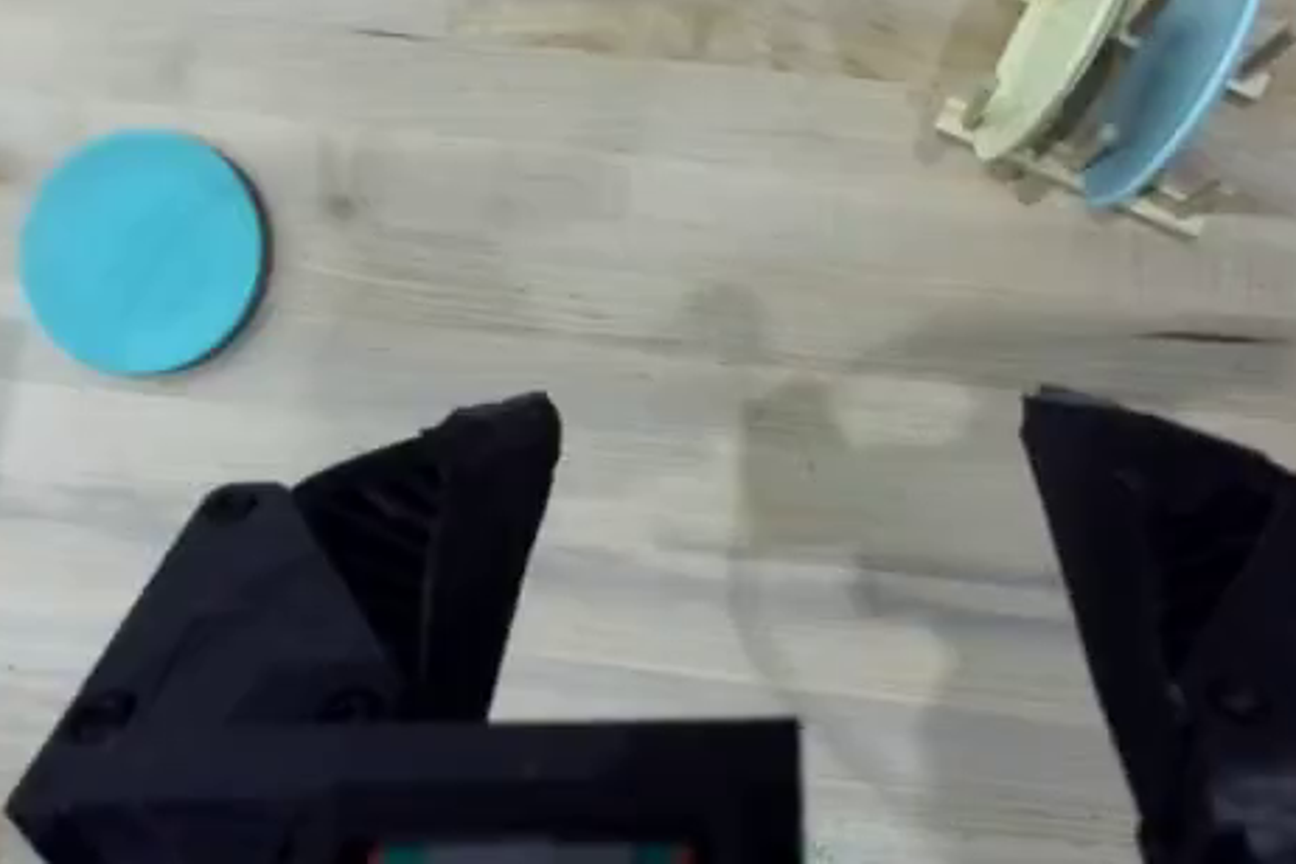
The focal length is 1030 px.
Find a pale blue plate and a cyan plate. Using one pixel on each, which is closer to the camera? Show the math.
Pale blue plate: at (1173, 79), depth ≈ 39.1 cm
Cyan plate: at (144, 228), depth ≈ 48.3 cm
Comparison: 39.1 < 48.3
Answer: pale blue plate
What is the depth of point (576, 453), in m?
0.476
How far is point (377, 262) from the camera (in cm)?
48.3
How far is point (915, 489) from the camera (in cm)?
46.9
